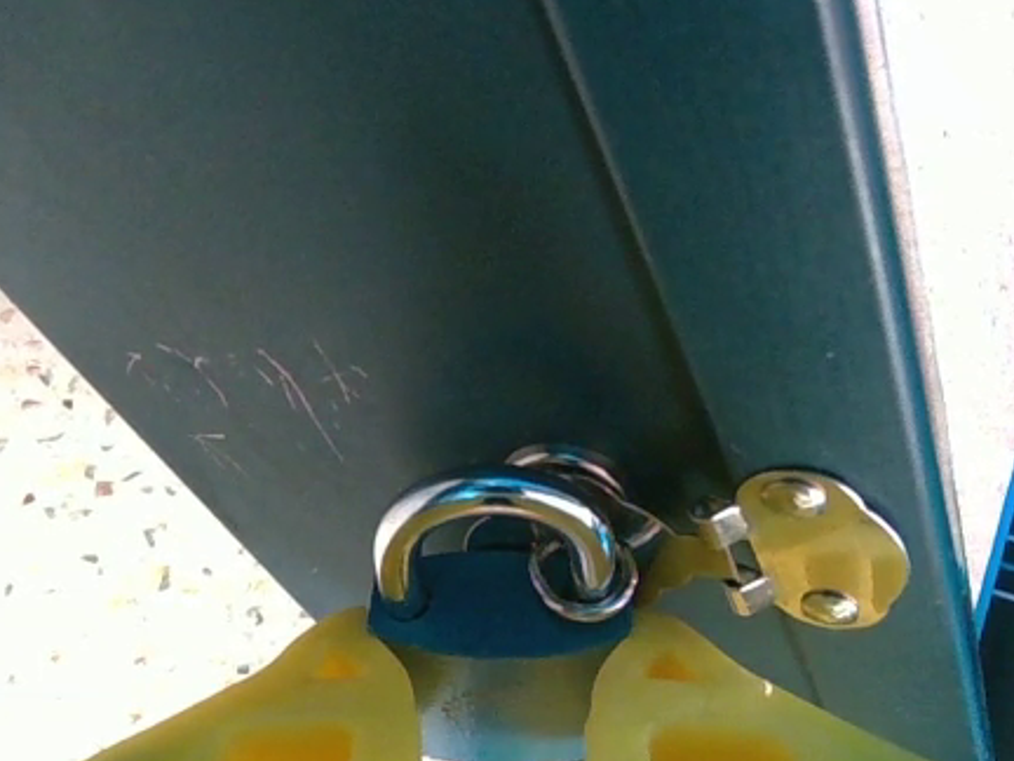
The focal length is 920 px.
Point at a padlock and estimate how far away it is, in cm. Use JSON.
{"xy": [501, 644], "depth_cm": 8.0}
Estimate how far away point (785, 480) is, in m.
0.072
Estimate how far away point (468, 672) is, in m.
0.081
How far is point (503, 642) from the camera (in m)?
0.080
